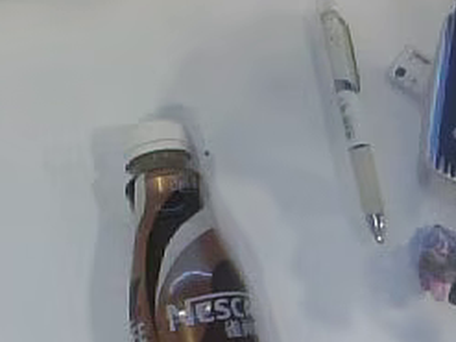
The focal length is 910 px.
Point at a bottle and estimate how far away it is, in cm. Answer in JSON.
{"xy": [192, 322], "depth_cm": 41.0}
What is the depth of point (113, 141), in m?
0.484
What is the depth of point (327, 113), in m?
0.517
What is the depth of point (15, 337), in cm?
44.3
